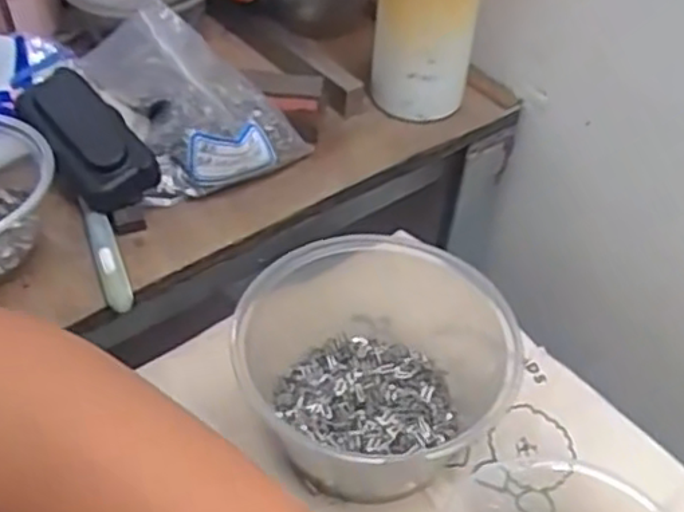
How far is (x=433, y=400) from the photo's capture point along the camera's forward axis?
451mm

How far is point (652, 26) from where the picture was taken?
543 mm

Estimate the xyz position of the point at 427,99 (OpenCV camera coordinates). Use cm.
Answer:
(6.3, -11.5, 58.9)

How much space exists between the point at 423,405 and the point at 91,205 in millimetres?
234

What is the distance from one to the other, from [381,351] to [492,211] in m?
0.229

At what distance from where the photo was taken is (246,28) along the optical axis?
64.9cm

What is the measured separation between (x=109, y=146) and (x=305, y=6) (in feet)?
0.745

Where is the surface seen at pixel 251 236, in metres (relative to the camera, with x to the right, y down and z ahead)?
(-0.057, -0.012, 0.511)

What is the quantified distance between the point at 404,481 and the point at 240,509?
7.95 inches

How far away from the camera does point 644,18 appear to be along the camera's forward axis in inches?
22.13

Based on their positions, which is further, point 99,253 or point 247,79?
point 247,79

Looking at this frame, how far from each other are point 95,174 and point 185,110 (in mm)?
76

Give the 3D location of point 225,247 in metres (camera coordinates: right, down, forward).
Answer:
(-0.073, -0.005, 0.505)

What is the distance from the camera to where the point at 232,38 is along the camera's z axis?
0.657 m

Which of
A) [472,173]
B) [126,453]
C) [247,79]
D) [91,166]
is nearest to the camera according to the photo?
[126,453]

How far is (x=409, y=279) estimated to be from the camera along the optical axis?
51.1 centimetres

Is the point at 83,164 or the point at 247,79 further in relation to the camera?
the point at 247,79

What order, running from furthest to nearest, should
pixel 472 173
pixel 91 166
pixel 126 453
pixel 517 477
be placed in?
pixel 472 173 → pixel 91 166 → pixel 517 477 → pixel 126 453

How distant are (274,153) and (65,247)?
14.4 cm

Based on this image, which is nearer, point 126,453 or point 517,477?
point 126,453

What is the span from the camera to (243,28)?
64.9 cm

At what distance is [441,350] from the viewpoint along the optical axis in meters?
0.525

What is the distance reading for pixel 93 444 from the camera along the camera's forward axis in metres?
0.226
